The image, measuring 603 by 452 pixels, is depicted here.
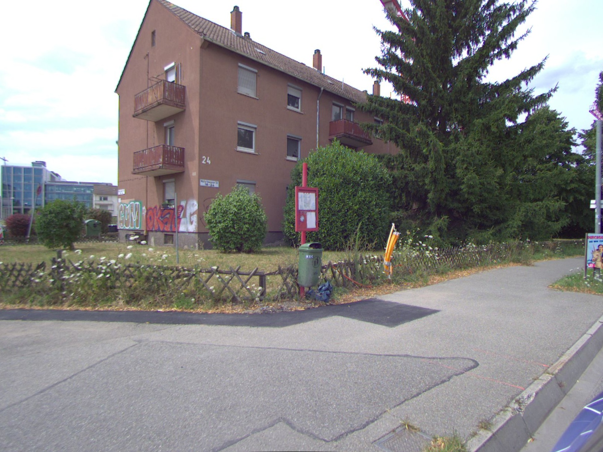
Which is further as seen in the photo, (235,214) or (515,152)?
(515,152)

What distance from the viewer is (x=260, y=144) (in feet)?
62.9

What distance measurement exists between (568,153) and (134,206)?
39.2 m

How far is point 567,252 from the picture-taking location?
55.0ft

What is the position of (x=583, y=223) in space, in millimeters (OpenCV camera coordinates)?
(25077, -201, 33618)

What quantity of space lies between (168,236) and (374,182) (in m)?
10.5

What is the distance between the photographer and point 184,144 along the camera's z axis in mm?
17526

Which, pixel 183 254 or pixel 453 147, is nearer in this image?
pixel 183 254

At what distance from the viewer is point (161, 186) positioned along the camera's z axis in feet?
62.5

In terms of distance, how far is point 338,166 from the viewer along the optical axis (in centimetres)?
1660

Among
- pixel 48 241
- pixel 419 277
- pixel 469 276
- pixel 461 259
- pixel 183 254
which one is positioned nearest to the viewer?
pixel 419 277

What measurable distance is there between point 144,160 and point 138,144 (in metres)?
3.72

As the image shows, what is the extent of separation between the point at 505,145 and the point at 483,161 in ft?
5.08

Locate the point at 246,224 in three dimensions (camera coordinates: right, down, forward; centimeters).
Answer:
(-201, -5, 1363)

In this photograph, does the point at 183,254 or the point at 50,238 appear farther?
the point at 50,238

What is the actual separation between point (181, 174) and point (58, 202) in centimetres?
511

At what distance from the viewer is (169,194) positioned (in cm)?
1874

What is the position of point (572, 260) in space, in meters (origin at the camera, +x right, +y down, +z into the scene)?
(10.49, 1.28, 14.67)

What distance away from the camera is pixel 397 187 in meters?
19.4

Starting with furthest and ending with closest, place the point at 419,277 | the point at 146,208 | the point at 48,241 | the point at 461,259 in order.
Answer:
1. the point at 146,208
2. the point at 48,241
3. the point at 461,259
4. the point at 419,277

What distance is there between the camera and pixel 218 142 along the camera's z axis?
17.3m

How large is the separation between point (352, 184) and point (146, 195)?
37.0 feet

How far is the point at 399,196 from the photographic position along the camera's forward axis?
1965cm
